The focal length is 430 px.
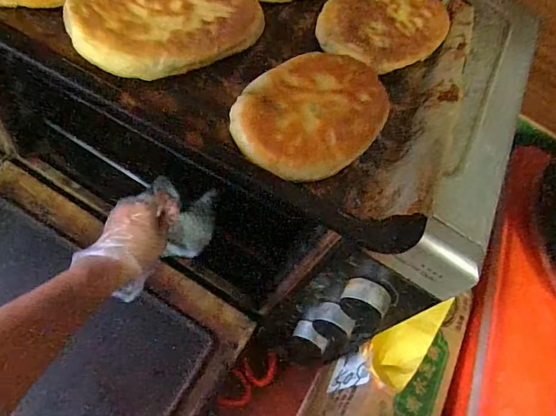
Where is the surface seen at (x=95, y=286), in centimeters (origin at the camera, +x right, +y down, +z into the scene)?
(-18.0, 7.7, 41.8)

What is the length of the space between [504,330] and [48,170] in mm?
611

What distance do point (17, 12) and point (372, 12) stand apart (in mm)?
283

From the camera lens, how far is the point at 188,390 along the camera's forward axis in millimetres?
526

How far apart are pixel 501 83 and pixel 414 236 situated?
0.827ft

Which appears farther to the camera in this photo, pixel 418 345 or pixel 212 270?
pixel 212 270

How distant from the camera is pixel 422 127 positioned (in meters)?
0.32

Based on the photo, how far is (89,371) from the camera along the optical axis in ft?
1.71

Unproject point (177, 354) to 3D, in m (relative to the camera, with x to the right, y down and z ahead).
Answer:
(-0.128, 0.187, 0.544)

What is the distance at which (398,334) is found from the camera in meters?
0.47

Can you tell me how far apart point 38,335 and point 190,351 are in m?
0.22

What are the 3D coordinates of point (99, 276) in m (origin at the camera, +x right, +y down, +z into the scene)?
(-0.177, 0.068, 0.422)

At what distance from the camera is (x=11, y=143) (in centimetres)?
58.5

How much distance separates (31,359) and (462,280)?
348 mm

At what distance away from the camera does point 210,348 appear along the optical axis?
21.49 inches

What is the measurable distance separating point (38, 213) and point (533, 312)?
62.2 cm

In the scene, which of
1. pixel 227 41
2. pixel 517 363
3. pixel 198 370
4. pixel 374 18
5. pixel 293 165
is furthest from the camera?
pixel 198 370

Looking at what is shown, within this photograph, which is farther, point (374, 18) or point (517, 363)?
point (517, 363)

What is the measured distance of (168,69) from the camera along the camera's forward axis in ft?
0.94

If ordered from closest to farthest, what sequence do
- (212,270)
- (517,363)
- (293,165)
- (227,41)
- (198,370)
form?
(293,165) → (227,41) → (517,363) → (198,370) → (212,270)

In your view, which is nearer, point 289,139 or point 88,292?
point 289,139

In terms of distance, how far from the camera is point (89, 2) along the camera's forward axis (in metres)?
0.28

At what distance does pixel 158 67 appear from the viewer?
0.933 ft
